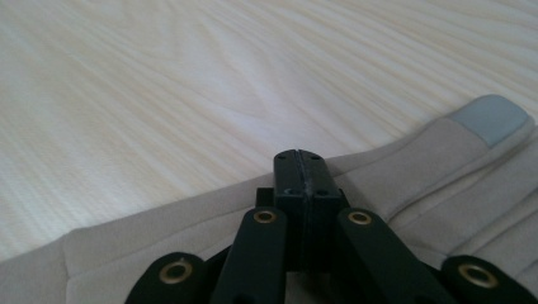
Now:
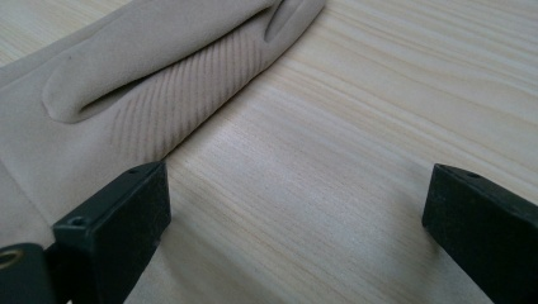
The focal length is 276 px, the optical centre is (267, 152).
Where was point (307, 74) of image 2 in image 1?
hidden
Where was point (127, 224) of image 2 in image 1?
on the gripper
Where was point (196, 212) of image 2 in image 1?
out of view
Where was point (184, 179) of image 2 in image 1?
out of view
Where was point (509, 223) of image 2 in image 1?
on the gripper
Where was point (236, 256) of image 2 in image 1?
out of view
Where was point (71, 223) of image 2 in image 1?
on the gripper
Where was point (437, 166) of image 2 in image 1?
on the gripper
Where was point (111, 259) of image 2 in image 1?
on the gripper
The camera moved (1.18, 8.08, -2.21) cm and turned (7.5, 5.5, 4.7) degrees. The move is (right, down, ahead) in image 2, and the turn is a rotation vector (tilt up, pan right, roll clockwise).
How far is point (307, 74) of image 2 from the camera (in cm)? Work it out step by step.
Same point in image 1: hidden, so can't triangulate
Depth ≈ 13.2 cm
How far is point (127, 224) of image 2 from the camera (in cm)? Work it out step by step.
Same point in image 1: it moves with the camera, so can't triangulate
Depth ≈ 6.3 cm
